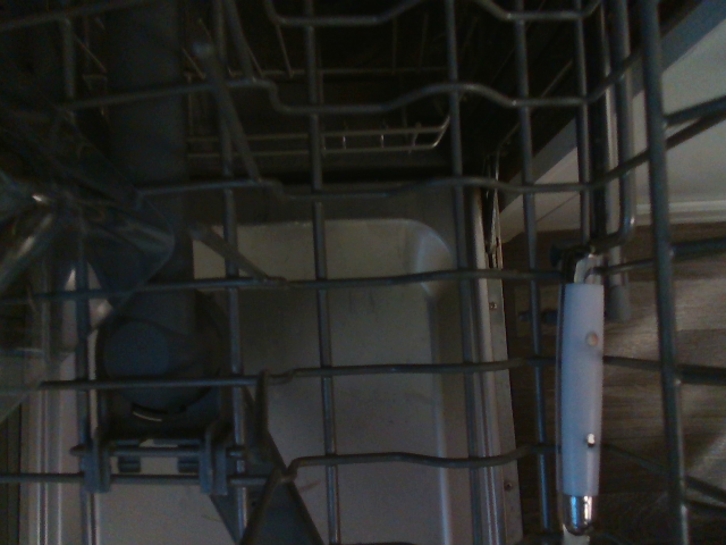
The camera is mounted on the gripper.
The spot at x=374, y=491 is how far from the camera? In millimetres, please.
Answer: 472
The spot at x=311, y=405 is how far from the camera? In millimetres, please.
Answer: 492
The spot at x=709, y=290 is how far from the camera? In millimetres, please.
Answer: 1076
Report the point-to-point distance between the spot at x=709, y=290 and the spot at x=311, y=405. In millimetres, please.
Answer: 820
